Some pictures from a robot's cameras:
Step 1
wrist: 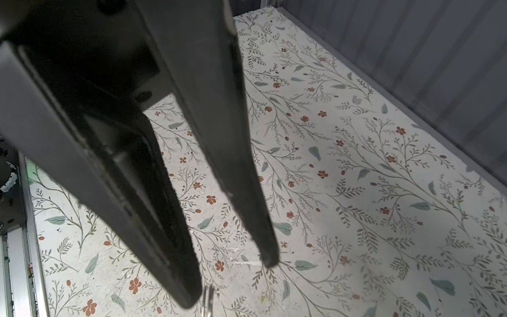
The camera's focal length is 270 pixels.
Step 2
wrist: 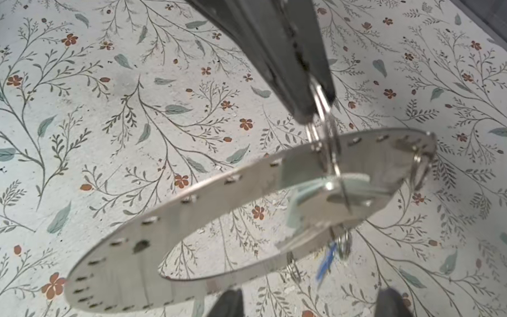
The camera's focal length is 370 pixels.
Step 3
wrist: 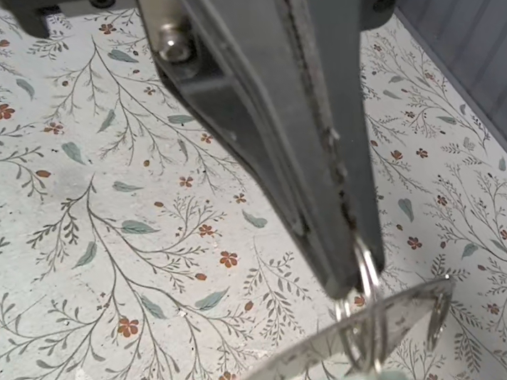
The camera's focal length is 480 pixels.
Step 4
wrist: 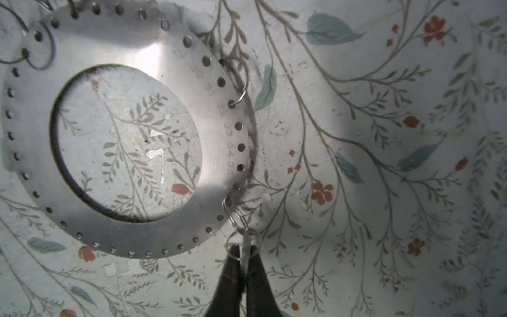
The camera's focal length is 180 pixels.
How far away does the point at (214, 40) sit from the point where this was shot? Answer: It's about 3.7 inches away.
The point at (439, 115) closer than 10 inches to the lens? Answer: Yes
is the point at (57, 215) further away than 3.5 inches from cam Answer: Yes
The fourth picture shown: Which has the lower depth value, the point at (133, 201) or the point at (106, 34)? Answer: The closer one is the point at (106, 34).
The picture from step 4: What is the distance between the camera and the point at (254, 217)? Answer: 4.8 inches from the camera.
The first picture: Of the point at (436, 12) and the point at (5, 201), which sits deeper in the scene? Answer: It's the point at (436, 12).
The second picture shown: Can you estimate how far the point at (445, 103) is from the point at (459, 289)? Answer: That's roughly 9.0 inches.
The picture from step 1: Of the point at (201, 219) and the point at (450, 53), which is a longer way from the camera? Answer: I'd go with the point at (450, 53).
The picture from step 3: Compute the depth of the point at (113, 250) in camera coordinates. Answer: 18.3 inches, roughly.
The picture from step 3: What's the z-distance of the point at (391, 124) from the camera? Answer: I'd estimate 24.7 inches.
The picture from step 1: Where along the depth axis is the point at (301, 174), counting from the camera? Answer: Approximately 19.6 inches.
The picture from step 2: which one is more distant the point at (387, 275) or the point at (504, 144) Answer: Farther: the point at (504, 144)
